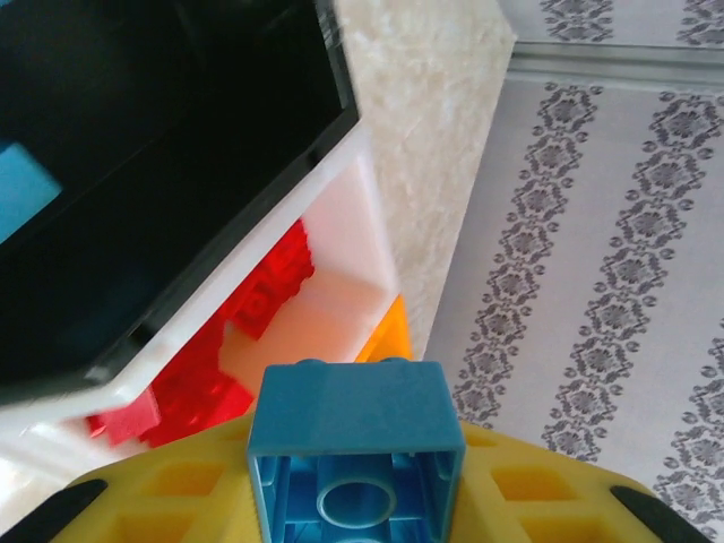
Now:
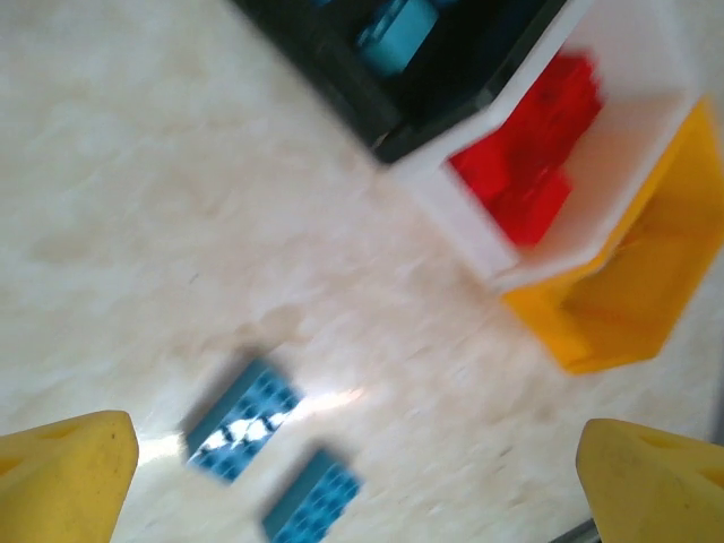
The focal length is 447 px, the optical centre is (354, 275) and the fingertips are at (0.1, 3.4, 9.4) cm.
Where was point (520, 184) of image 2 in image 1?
[189, 407]
